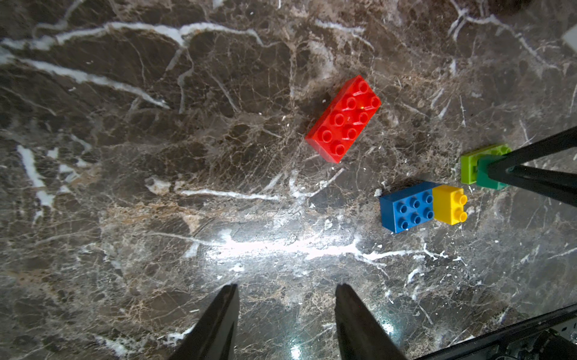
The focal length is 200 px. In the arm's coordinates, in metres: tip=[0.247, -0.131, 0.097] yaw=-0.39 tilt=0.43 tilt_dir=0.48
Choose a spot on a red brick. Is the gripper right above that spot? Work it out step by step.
Red brick: at (343, 118)
Going straight down, the gripper lands at: (257, 225)
Error right in the picture ≈ 0.067 m
Error up in the picture ≈ 0.086 m
Picture right, in the arm's axes = (cos(yaw), sin(yaw)) = (cos(-0.39), sin(-0.39)) = (0.925, -0.380)
Picture up, in the arm's axes = (-sin(yaw), cos(yaw)) = (0.380, 0.925)
Move = error right · picture right + error up · picture up = 0.067 · (0.925, -0.380) + 0.086 · (0.380, 0.925) = (0.095, 0.054) m
Goal = tip + move = (0.247, -0.131) + (0.095, 0.054) = (0.342, -0.077) m
Length of the move = √(0.095² + 0.054²) = 0.109 m
Lined up (within 0.02 m)? 0.109 ≥ 0.02, so no
